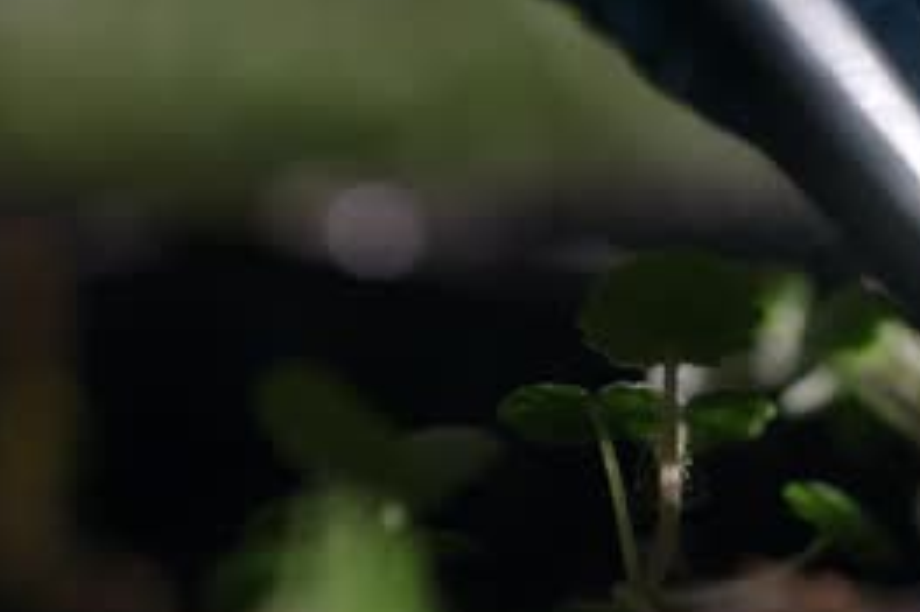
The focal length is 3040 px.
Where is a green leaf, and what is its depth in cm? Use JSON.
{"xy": [676, 309], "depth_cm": 18.5}
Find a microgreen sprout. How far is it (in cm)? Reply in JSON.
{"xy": [655, 414], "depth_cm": 18.8}
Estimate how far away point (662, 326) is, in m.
0.18
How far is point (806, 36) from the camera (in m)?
0.17
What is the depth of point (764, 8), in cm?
17.3
